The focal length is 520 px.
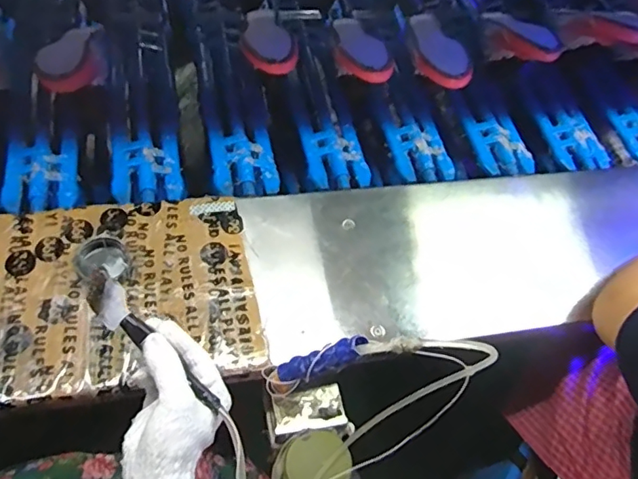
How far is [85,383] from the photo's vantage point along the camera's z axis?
548 millimetres

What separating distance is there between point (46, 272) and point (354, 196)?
1.320ft

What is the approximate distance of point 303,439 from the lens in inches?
23.07

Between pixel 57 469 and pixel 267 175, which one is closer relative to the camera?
pixel 57 469

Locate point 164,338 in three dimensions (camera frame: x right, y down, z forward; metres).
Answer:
(-0.132, 0.085, 0.443)

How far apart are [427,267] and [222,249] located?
10.51 inches

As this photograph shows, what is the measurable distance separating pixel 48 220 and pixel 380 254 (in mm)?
415

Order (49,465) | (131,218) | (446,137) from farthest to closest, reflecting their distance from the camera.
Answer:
(446,137), (131,218), (49,465)

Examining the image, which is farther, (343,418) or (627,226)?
(627,226)

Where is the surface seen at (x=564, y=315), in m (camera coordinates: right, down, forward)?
(0.316, 0.099, 0.683)

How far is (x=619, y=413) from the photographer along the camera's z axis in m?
0.671

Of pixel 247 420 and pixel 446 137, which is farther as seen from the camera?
pixel 446 137

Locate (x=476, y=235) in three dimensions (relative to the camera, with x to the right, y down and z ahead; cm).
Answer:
(21.9, -0.5, 73.9)

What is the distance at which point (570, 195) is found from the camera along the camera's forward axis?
2.576 ft

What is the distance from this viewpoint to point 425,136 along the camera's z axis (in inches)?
33.16

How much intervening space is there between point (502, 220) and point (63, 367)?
1.955 ft

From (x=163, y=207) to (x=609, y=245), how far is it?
621 mm

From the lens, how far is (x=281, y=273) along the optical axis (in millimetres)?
649

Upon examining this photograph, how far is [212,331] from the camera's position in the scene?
1.958ft

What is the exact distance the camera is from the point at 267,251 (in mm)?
662

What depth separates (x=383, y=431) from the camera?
575 millimetres

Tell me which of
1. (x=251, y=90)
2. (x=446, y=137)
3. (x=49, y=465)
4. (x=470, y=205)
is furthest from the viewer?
(x=446, y=137)

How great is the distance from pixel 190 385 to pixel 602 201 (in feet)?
2.167
